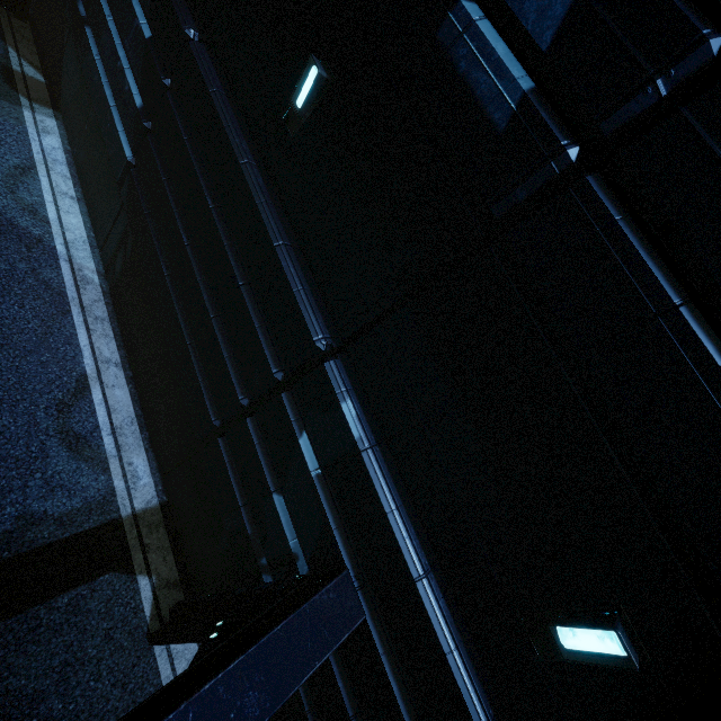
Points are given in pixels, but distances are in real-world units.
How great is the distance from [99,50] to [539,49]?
33.0 feet

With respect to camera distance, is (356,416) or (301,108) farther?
(301,108)

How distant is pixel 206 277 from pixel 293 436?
3.31m

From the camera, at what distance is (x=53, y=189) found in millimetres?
9383

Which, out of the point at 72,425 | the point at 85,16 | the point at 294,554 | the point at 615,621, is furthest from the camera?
the point at 85,16

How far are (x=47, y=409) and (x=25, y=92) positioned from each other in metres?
9.56

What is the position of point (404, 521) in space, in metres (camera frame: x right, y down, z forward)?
(0.51, 1.84, 4.14)

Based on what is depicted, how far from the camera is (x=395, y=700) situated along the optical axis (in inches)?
165

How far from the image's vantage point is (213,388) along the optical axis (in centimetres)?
612

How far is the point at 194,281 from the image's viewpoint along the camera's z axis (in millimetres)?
6293

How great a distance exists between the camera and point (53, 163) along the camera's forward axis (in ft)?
31.9

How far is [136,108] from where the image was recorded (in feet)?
23.7

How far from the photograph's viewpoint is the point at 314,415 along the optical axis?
4707 mm

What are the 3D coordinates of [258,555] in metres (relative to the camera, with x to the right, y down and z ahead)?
(-1.60, 3.07, 5.66)

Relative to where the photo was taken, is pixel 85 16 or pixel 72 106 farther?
pixel 72 106

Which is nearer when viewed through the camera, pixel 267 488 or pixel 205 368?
pixel 267 488

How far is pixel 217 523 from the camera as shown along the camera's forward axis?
6676mm

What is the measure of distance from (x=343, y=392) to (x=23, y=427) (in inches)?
259

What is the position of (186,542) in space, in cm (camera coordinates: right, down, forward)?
(-359, 376, 745)

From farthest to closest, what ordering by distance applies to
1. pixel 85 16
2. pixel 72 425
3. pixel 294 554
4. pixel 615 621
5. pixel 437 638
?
pixel 85 16, pixel 72 425, pixel 294 554, pixel 437 638, pixel 615 621

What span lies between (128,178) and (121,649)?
29.6ft

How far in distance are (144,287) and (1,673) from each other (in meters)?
6.76

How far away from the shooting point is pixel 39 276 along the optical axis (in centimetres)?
818
